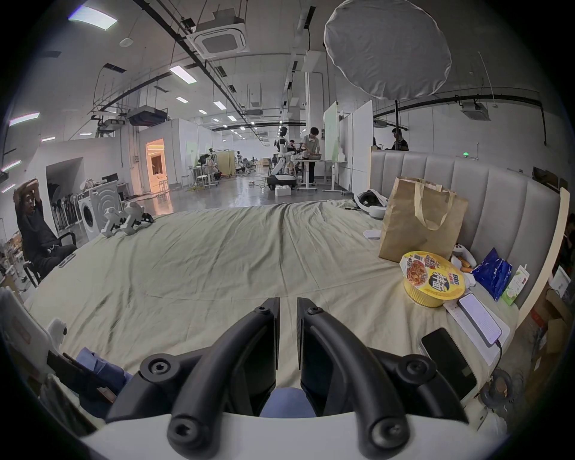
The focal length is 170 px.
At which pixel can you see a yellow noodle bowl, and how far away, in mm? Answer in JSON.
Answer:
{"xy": [432, 278], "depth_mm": 284}

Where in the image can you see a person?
(33,223)

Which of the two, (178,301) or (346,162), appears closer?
(178,301)

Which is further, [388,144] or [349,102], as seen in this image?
[388,144]

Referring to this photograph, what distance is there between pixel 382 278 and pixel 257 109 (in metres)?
8.082

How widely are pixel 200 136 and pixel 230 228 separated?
24.463 feet

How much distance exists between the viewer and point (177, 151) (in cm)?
531.6

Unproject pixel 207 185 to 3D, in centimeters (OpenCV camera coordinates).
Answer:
(-265.5, -149.6, 515.4)

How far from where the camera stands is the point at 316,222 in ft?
2.439

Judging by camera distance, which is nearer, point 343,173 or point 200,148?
point 343,173

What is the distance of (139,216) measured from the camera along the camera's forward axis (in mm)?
774

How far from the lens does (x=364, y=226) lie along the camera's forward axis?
0.684 metres

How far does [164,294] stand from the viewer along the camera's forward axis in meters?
0.331

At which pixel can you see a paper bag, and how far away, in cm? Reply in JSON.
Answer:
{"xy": [420, 217], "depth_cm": 29.5}

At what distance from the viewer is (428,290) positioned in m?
0.257

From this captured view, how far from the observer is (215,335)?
0.828 feet

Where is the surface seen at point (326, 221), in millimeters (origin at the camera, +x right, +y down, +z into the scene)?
(173, -39, 747)

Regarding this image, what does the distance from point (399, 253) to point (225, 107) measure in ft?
26.640

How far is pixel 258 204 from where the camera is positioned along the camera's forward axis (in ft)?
10.329

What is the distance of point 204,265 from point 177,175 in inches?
277.60
